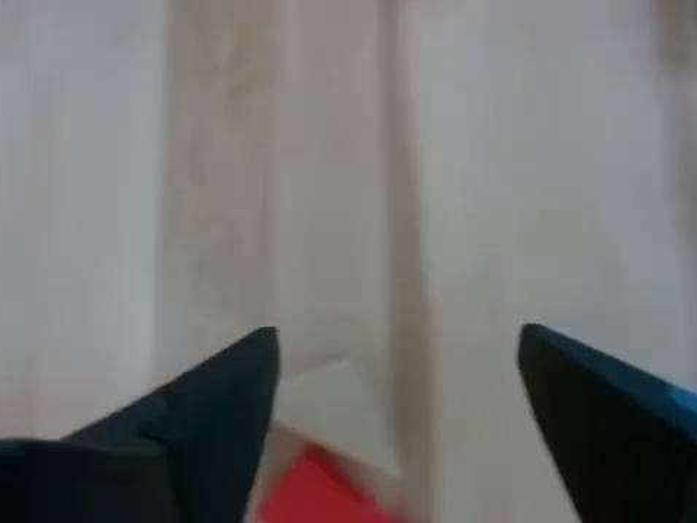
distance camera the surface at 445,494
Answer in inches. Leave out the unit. 6.9
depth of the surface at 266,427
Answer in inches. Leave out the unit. 3.8
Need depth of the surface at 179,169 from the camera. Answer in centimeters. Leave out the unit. 19.1
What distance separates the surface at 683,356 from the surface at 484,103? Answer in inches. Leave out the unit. 5.0
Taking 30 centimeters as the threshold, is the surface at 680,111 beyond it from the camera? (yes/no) No.
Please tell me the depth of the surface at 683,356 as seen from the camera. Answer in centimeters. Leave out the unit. 18.0
